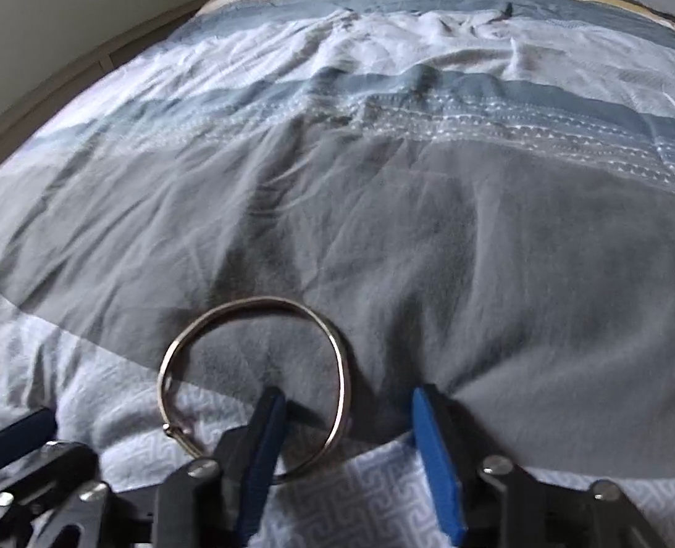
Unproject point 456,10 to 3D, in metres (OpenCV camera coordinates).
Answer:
(0.175, -0.404, 0.454)

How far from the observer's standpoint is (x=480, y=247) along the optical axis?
13.5 cm

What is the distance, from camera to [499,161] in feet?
0.556

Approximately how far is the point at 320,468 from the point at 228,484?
33 millimetres

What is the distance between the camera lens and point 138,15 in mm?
1178

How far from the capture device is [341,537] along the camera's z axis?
0.080m

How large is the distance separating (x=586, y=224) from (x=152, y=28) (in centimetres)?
181.8

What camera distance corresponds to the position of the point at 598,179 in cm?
15.1

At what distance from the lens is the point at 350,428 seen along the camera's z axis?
0.101 m

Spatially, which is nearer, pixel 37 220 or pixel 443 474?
pixel 443 474

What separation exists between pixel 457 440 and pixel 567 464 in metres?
0.035

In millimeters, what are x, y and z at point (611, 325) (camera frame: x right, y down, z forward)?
(91, 16, 101)

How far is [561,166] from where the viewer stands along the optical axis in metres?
0.161

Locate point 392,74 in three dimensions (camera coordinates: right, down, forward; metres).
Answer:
(0.041, -0.155, 0.263)

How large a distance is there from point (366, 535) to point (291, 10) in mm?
857

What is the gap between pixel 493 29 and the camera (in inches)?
13.99

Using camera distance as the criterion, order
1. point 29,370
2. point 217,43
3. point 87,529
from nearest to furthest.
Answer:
1. point 87,529
2. point 29,370
3. point 217,43

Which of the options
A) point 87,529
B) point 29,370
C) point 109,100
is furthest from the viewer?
point 109,100

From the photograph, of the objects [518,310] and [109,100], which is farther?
[109,100]

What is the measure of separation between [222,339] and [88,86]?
1.532 metres

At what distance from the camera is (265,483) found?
3.17 inches

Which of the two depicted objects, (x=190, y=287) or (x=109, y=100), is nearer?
(x=190, y=287)

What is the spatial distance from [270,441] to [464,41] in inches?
15.22
